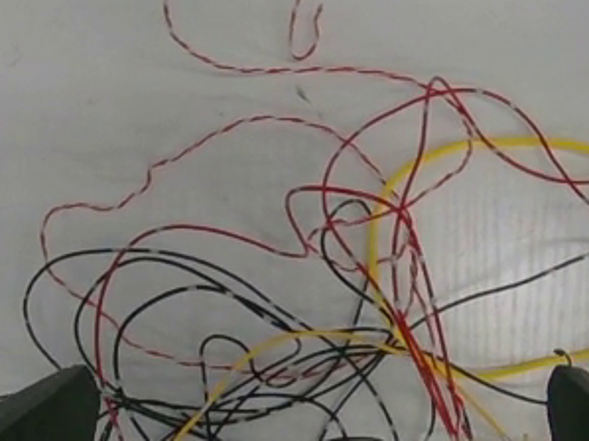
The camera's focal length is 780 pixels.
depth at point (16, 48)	12 in.
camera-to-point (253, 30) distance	12 in.
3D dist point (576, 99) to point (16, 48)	9 in.
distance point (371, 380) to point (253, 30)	6 in.
